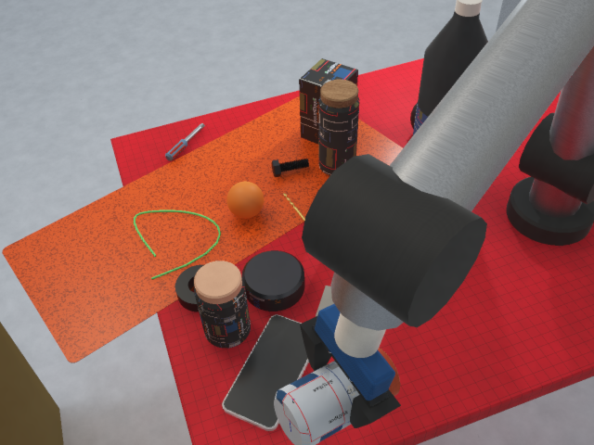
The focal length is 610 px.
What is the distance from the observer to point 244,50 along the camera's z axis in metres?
2.83

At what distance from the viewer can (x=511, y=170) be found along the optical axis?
993mm

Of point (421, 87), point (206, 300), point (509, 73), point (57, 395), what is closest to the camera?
point (509, 73)

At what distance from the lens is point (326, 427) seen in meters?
0.59

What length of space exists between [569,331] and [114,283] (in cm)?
61.1

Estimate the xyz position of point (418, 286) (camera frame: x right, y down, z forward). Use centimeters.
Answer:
(7.7, 4.1, 39.0)

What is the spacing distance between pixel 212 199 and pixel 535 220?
18.95 inches

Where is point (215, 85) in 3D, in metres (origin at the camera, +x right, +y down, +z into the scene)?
(-0.356, -0.599, 2.638)

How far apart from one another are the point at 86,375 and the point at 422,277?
1.51 metres

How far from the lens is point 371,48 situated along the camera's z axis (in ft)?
9.18

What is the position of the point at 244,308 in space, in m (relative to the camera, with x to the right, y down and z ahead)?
(-0.065, 0.105, 0.742)

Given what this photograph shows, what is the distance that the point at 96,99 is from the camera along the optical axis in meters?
2.60

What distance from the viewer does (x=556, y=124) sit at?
781 mm

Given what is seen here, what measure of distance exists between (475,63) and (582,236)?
50.1cm

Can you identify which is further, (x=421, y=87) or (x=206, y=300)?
(x=421, y=87)

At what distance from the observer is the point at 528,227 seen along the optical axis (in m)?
0.88

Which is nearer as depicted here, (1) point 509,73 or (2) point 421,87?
(1) point 509,73

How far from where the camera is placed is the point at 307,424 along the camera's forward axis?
576 millimetres

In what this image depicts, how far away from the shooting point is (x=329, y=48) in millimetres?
2810

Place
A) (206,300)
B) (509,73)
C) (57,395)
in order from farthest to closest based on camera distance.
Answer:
(57,395)
(206,300)
(509,73)

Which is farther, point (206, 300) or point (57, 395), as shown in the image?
point (57, 395)

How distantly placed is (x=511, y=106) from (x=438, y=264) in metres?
0.14

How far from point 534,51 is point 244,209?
518 millimetres
